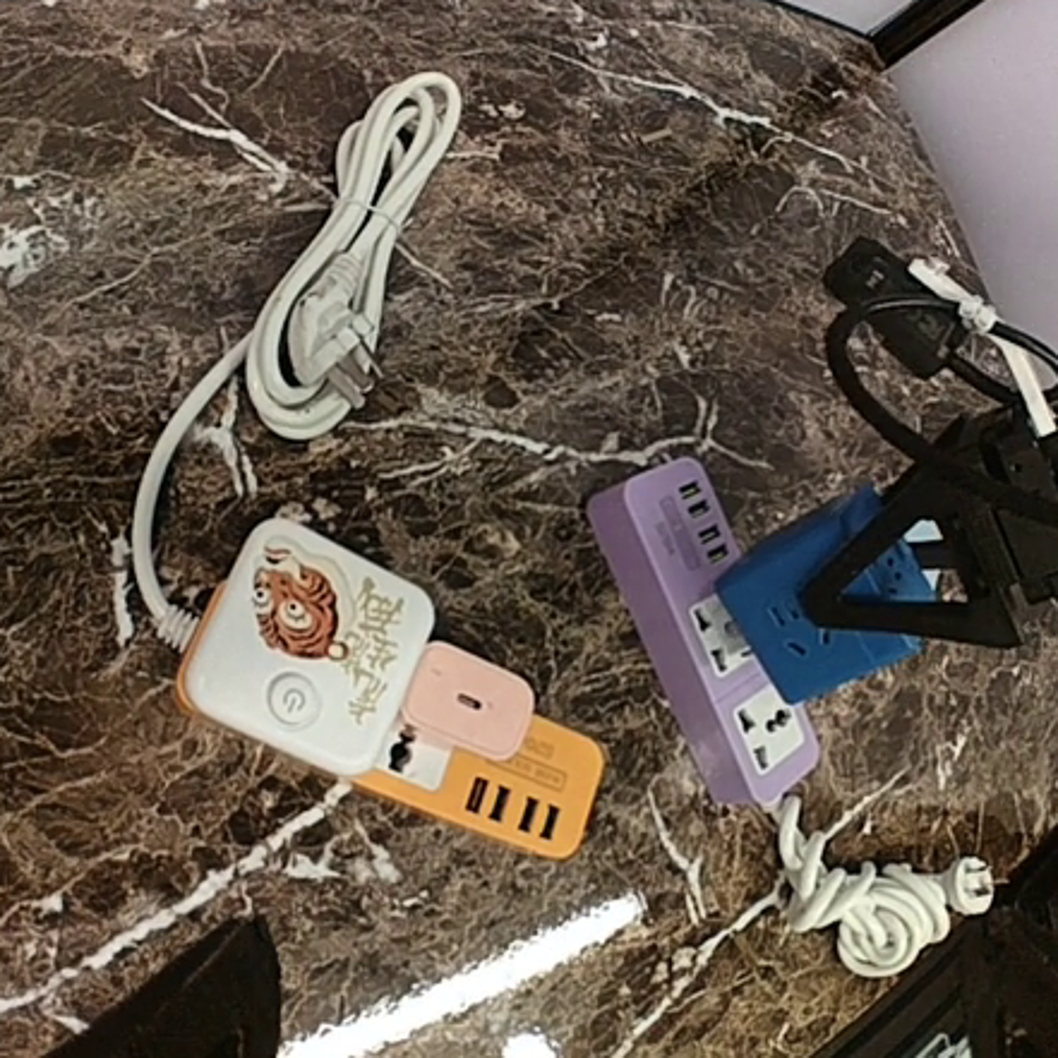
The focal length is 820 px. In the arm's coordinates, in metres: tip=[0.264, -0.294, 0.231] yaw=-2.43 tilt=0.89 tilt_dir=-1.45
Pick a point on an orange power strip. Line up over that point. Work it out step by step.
Orange power strip: at (526, 800)
Where the gripper would land: (283, 836)
Offset right in the image ~ 0.083 m
Offset up in the image ~ 0.017 m
Image right, in the arm's axes = (cos(yaw), sin(yaw)) = (cos(-2.43), sin(-2.43)) = (-0.757, -0.653)
Image up, in the arm's axes = (-sin(yaw), cos(yaw)) = (0.653, -0.757)
Move = offset right * image right + offset up * image up = 0.083 * (-0.757, -0.653) + 0.017 * (0.653, -0.757) = (-0.052, -0.067) m
New position = tip + move = (0.264, -0.294) + (-0.052, -0.067) = (0.212, -0.361) m
Length of the move = sqrt((-0.052)**2 + (-0.067)**2) = 0.085 m
Lined up before moving (within 0.02 m)? 0.085 >= 0.02, so no
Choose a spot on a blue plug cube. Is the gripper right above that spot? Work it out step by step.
Blue plug cube: at (809, 660)
Where the gripper would land: (283, 836)
Offset right in the image ~ 0.172 m
Offset up in the image ~ 0.067 m
Image right, in the arm's axes = (cos(yaw), sin(yaw)) = (cos(-2.43), sin(-2.43)) = (-0.757, -0.653)
Image up, in the arm's axes = (-sin(yaw), cos(yaw)) = (0.653, -0.757)
Move = offset right * image right + offset up * image up = 0.172 * (-0.757, -0.653) + 0.067 * (0.653, -0.757) = (-0.086, -0.163) m
New position = tip + move = (0.264, -0.294) + (-0.086, -0.163) = (0.178, -0.457) m
Length of the move = sqrt((-0.086)**2 + (-0.163)**2) = 0.184 m
Lined up (within 0.02 m)? 0.184 >= 0.02, so no
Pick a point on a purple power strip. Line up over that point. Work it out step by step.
Purple power strip: at (660, 524)
Where the gripper would land: (283, 836)
Offset right in the image ~ 0.146 m
Offset up in the image ~ 0.132 m
Image right, in the arm's axes = (cos(yaw), sin(yaw)) = (cos(-2.43), sin(-2.43)) = (-0.757, -0.653)
Image up, in the arm's axes = (-sin(yaw), cos(yaw)) = (0.653, -0.757)
Move = offset right * image right + offset up * image up = 0.146 * (-0.757, -0.653) + 0.132 * (0.653, -0.757) = (-0.024, -0.195) m
New position = tip + move = (0.264, -0.294) + (-0.024, -0.195) = (0.240, -0.489) m
Length of the move = sqrt((-0.024)**2 + (-0.195)**2) = 0.196 m
Lined up before moving (within 0.02 m)? 0.196 >= 0.02, so no
